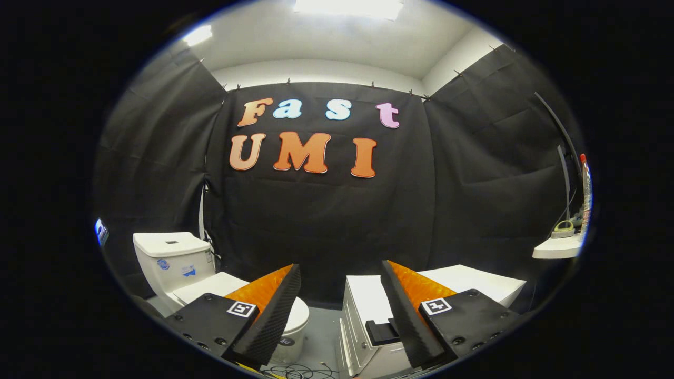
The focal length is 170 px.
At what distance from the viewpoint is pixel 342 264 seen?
1173 millimetres

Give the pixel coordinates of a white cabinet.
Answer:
(368,307)

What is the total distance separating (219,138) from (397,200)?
1.627m

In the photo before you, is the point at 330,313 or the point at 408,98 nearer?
the point at 330,313

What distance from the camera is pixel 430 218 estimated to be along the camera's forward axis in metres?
1.173

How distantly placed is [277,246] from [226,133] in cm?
122.3

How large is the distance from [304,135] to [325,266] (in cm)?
112.5

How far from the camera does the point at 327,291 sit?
1.182 m

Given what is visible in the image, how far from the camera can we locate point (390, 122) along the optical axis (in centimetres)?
122.6

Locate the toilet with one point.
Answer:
[174, 263]

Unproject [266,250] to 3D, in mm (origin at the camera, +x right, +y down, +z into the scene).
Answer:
(-586, 481, 1196)

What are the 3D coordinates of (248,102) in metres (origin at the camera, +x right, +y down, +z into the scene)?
(-0.888, -1.022, 1.224)

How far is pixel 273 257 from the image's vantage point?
119.5 centimetres

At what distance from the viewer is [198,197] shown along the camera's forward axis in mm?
1135

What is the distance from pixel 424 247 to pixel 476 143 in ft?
3.096

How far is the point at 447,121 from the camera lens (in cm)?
104.9

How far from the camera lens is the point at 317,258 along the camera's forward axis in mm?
1176
